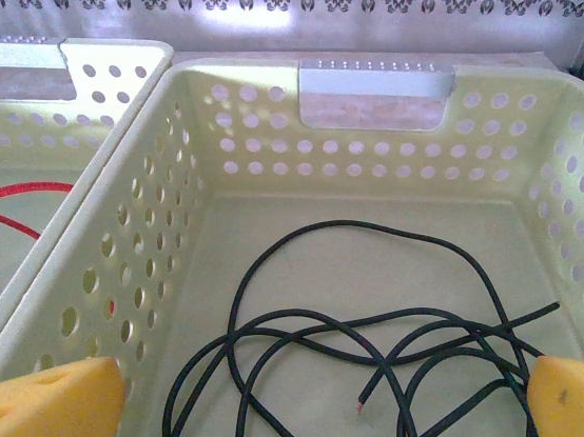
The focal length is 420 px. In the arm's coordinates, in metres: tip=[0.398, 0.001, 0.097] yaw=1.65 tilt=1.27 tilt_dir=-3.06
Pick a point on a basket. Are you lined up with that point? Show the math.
Basket: at (531, 176)
Spot straight below the gripper: below the image
Error right in the image ≈ 0.119 m
Error up in the image ≈ 0.148 m
Image right, in the arm's axes = (cos(yaw), sin(yaw)) = (cos(1.65), sin(1.65)) = (-0.079, 0.997)
Image up, in the arm's axes = (-sin(yaw), cos(yaw)) = (-0.997, -0.079)
Move = error right × image right + error up × image up = 0.119 × (-0.079, 0.997) + 0.148 × (-0.997, -0.079) = (-0.157, 0.107) m
Target = tip + move = (0.398, 0.001) + (-0.157, 0.107) = (0.241, 0.108) m
Distance to move = √((-0.157)² + 0.107²) = 0.190 m
Lined up (within 0.02 m)? 0.190 ≥ 0.02, so no
